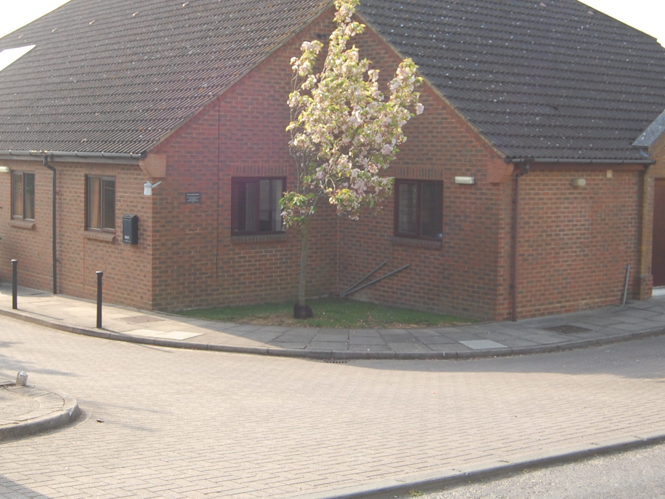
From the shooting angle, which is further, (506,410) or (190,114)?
(190,114)

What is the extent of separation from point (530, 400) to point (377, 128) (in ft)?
19.1

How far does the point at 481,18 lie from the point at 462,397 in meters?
11.1

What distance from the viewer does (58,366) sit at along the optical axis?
11.8 meters

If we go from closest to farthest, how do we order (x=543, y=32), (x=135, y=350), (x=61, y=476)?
(x=61, y=476) → (x=135, y=350) → (x=543, y=32)

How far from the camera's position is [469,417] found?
9393 millimetres

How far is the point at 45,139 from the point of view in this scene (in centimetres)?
1881

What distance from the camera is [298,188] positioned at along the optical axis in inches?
689

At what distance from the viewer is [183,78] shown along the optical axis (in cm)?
1765

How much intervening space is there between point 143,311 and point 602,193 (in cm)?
875

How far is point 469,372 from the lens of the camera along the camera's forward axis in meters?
12.4

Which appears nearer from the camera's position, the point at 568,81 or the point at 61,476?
the point at 61,476

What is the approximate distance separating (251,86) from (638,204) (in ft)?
25.8

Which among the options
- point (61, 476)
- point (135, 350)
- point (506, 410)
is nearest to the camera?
point (61, 476)

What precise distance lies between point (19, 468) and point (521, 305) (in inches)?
414

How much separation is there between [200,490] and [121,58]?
51.1 ft

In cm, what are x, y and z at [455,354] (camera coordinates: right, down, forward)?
(182, 155, 1348)

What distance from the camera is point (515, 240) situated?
50.9ft

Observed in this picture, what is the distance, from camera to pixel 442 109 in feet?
52.8

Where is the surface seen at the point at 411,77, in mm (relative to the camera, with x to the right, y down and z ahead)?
(1297, -2814, 14655)

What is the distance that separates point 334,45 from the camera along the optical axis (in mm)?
14928

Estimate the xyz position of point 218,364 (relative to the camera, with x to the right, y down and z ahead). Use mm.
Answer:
(-1590, 1590, 12576)

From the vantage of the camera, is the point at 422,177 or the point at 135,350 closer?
the point at 135,350
